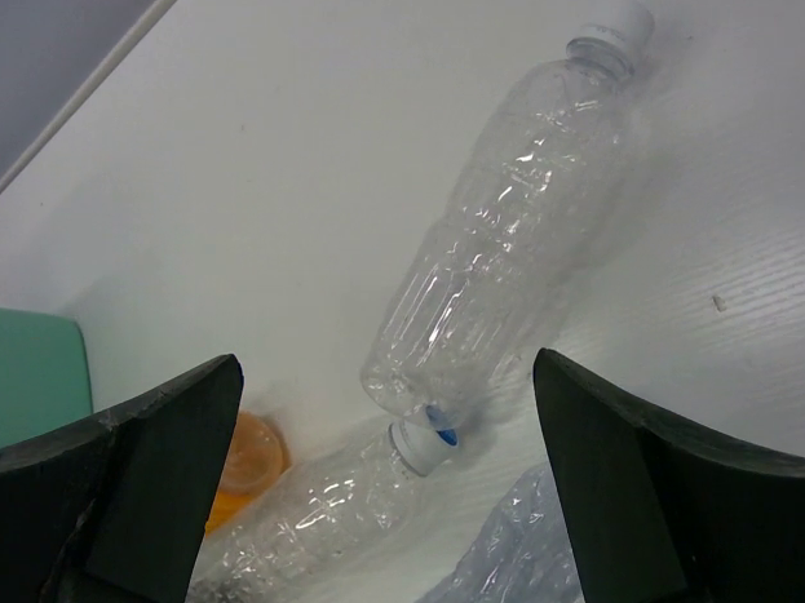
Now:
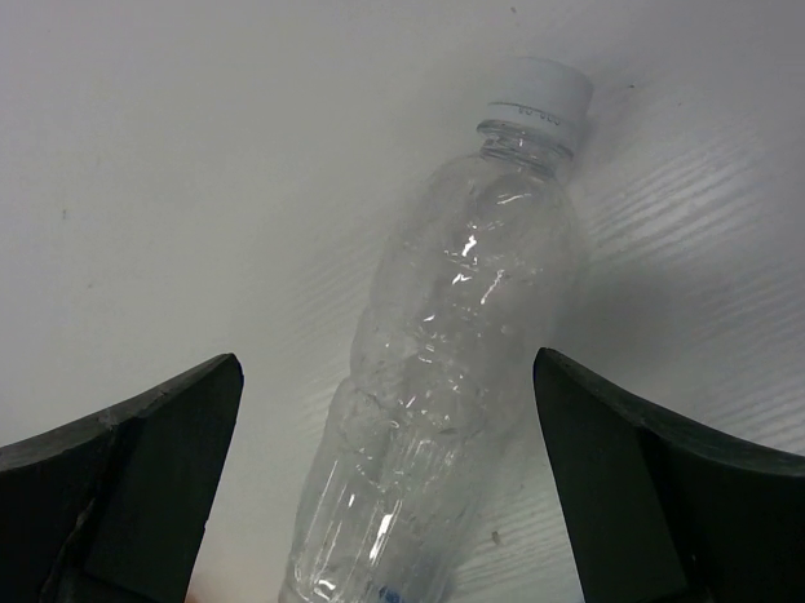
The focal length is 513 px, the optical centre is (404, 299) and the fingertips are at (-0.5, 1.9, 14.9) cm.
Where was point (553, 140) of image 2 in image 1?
[619, 52]
